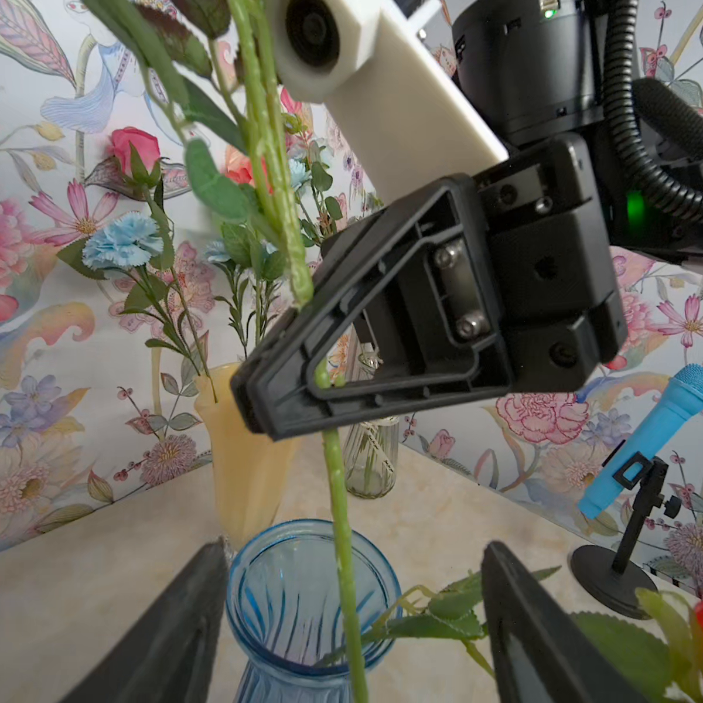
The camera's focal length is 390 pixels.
Compared with the jaws, is the blue vase at (x=296, y=550) on the left or the right?
Answer: Left.
What is the Euclidean distance from the gripper fingertips to the yellow vase at (x=245, y=484)?
Answer: About 35.8 centimetres.
Looking at this photo, what's the depth of the blue vase at (x=296, y=550)?
Answer: About 24.9 centimetres.
